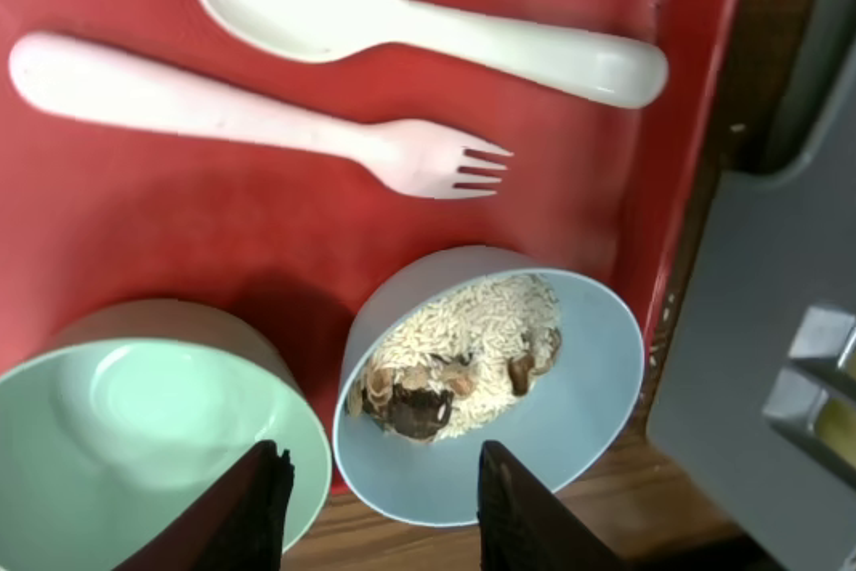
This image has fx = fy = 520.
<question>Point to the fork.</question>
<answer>(255, 124)</answer>
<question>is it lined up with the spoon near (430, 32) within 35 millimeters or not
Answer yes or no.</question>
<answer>no</answer>
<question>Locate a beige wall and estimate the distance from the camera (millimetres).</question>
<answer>not visible</answer>
